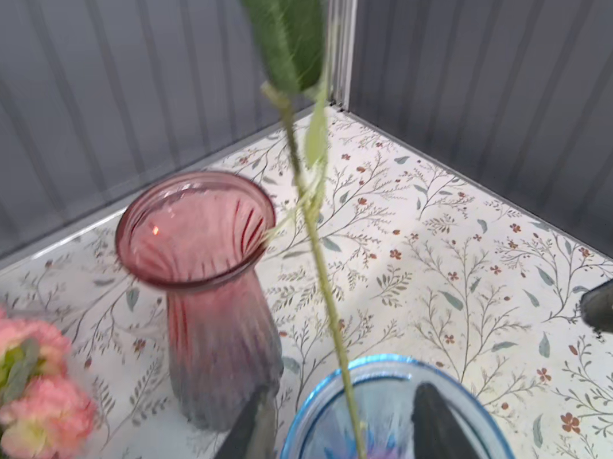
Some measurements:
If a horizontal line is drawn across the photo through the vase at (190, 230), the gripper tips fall below it.
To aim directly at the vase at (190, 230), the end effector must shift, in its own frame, down.
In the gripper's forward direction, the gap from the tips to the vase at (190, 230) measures 18.1 centimeters.
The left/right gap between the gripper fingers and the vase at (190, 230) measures 10.9 centimeters to the left.
